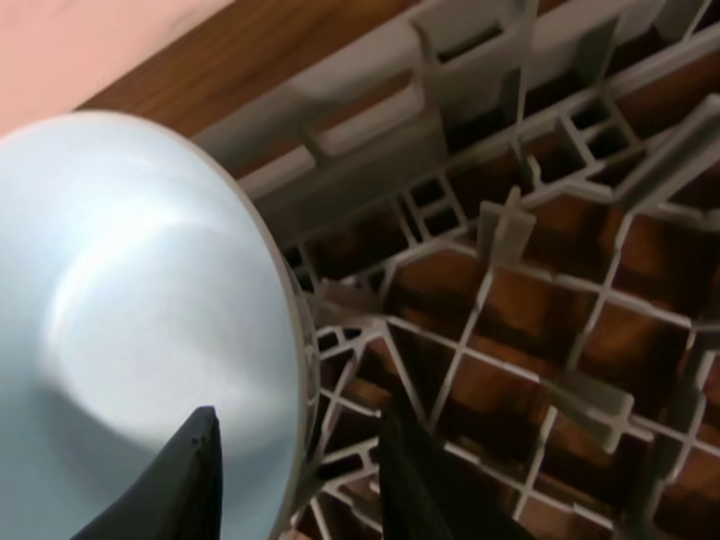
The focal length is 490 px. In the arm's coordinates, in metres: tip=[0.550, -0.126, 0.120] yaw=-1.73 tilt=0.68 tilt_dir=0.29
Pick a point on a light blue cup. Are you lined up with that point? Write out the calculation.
Light blue cup: at (87, 312)
Going straight down, the gripper lands at: (400, 397)
Error right in the image ≈ -0.080 m
Error up in the image ≈ 0.030 m
Image right, in the arm's axes = (cos(yaw), sin(yaw)) = (cos(-1.73), sin(-1.73)) = (-0.159, -0.987)
Image up, in the arm's axes = (-sin(yaw), cos(yaw)) = (0.987, -0.159)
Move = error right * image right + error up * image up = -0.080 * (-0.159, -0.987) + 0.030 * (0.987, -0.159) = (0.042, 0.074) m
New position = tip + move = (0.550, -0.126) + (0.042, 0.074) = (0.592, -0.052) m
Distance to move = sqrt(0.042^2 + 0.074^2) = 0.085 m
Lined up (within 0.02 m)? 0.085 >= 0.02, so no
